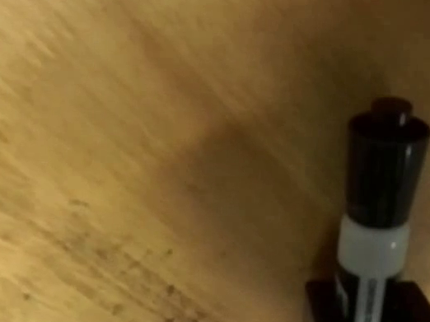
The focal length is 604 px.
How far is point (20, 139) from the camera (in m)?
0.14
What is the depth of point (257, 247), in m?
0.17
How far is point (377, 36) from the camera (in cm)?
13.5
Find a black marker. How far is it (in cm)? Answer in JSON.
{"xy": [385, 174], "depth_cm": 13.5}
